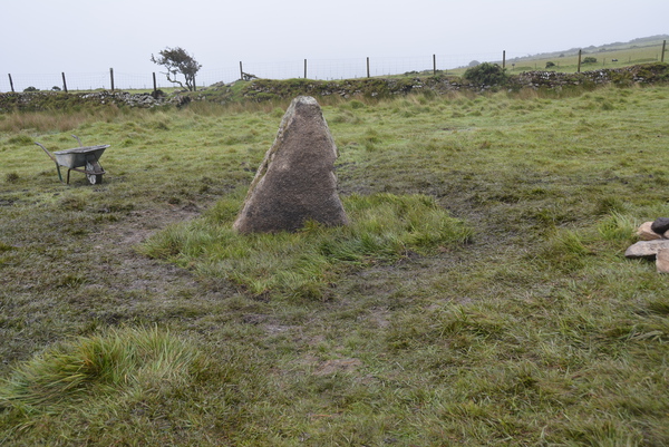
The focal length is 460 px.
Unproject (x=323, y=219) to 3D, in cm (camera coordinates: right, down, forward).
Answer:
(-13, -6, 587)

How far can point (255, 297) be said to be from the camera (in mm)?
4234

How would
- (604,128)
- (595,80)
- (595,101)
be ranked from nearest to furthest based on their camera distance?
(604,128), (595,101), (595,80)

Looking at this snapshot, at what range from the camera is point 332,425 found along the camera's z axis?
2.45m

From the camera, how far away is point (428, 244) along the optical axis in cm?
519

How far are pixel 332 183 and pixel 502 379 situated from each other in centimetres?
379

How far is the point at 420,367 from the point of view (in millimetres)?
2924

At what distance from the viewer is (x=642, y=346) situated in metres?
2.57

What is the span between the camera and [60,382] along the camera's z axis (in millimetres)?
2656

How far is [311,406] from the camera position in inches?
104

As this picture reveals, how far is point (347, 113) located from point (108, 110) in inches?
472

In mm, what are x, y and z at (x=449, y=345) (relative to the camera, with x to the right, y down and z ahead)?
(774, 815, 3107)

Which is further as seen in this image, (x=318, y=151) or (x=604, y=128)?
(x=604, y=128)

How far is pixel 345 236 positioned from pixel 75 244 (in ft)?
10.7

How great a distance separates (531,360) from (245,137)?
13.0m

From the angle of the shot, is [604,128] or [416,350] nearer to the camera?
[416,350]

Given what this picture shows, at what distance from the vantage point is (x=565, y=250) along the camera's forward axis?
4254 millimetres

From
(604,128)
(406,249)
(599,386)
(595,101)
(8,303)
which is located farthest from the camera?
(595,101)

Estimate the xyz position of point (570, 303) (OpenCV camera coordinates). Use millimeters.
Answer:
(1639, 558, 3219)

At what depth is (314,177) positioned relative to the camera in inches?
233

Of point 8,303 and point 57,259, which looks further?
point 57,259

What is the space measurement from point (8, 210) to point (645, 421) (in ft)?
27.5

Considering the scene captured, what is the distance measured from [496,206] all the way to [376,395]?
166 inches
